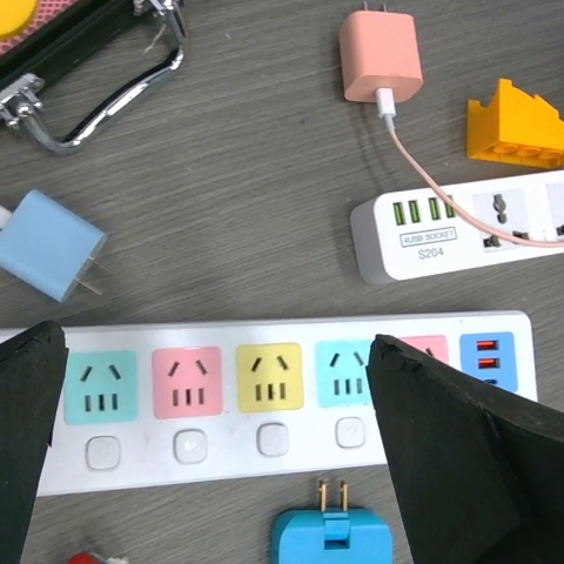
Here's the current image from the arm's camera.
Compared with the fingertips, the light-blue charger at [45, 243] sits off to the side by 8.6 cm left.
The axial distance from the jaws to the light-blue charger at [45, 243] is 9.3 cm.
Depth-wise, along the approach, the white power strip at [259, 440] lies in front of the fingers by 2.1 cm.
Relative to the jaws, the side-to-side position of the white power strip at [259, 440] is 1.9 cm right.
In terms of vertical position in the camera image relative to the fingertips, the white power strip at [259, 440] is further down.
